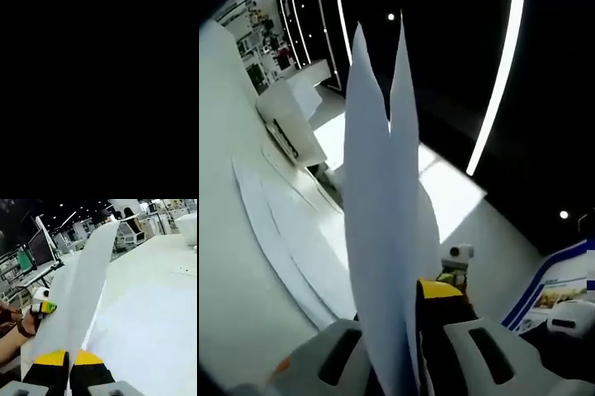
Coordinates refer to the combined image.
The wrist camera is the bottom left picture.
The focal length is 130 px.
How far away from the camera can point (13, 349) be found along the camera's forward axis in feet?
1.183

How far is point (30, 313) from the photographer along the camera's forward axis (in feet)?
1.156

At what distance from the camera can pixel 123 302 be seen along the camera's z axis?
0.389 metres

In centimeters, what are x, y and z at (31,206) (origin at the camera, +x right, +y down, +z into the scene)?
(-34.4, -51.8, 52.7)

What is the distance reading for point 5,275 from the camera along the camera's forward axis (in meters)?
3.837

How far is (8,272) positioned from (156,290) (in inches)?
194.13

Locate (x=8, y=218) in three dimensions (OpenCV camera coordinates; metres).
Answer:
(-0.616, -0.581, 0.647)

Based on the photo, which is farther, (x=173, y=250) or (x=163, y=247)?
(x=163, y=247)

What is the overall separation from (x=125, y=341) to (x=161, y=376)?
0.377 ft

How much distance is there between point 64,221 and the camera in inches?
171.81

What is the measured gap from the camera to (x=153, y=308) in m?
0.314

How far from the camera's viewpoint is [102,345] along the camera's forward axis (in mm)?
277

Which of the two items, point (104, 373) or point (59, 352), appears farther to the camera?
point (59, 352)

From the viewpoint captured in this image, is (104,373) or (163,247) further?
(163,247)

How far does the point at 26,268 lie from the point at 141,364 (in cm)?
157.7

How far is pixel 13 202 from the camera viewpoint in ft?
1.699

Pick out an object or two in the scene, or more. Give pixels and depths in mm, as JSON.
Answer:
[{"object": "sheet", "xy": [160, 333], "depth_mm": 242}]

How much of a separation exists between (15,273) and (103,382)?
4.927 metres
